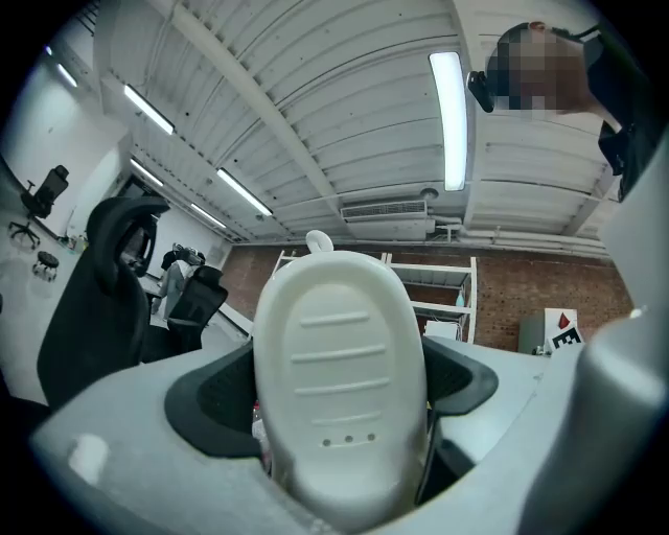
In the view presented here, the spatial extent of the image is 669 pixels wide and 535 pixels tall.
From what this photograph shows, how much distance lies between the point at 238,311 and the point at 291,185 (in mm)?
3432

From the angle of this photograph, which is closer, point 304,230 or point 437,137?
point 437,137

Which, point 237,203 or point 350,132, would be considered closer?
point 350,132

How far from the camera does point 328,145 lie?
1608 mm

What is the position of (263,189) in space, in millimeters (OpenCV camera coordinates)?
(-1367, -1381, 2669)

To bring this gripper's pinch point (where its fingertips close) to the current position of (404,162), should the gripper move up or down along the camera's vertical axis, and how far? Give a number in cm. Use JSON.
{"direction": "up", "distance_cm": 119.3}

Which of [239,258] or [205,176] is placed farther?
[239,258]

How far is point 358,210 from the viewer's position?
2206mm

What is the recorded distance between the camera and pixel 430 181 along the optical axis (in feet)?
5.321

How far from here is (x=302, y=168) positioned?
1.814m

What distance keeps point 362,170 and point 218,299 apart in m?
2.066

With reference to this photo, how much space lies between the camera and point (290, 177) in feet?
7.370

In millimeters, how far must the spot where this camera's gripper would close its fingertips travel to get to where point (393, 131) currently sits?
1856

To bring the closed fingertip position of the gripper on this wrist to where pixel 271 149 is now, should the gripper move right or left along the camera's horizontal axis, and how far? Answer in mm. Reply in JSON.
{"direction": "left", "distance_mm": 907}

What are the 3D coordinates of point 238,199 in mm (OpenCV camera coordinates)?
(-2239, -1462, 3140)

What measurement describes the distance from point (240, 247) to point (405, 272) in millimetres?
5624

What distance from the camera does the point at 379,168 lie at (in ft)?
5.630

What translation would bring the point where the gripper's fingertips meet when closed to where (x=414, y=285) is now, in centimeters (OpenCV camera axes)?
(109.7, 27.7, 196.9)

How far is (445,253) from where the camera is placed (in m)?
2.081

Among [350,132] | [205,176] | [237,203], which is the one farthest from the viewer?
[237,203]

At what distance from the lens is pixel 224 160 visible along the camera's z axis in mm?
2100

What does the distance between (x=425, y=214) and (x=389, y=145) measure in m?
0.973

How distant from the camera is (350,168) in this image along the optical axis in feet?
6.048

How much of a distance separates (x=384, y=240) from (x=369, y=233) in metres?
0.275

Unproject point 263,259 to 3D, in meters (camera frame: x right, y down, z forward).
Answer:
(-2.012, -0.079, 4.149)

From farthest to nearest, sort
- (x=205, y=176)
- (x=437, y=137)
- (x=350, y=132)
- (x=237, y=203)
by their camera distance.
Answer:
(x=237, y=203) → (x=205, y=176) → (x=350, y=132) → (x=437, y=137)

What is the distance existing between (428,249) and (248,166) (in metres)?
3.205
